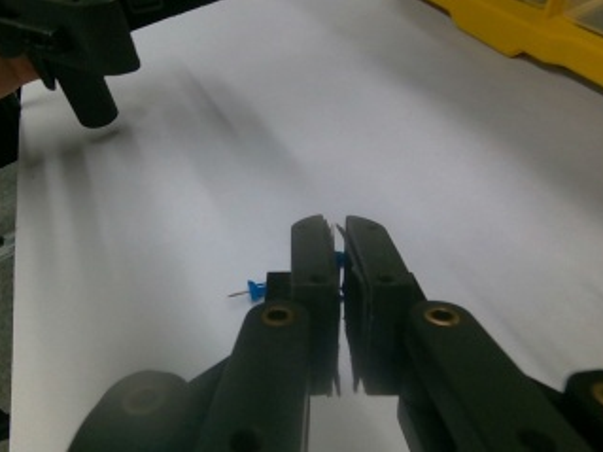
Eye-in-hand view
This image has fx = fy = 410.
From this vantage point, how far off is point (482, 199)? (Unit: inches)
7.3
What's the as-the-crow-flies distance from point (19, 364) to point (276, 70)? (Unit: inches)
8.6
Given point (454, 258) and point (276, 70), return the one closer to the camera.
point (454, 258)
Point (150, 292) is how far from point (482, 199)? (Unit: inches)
6.1
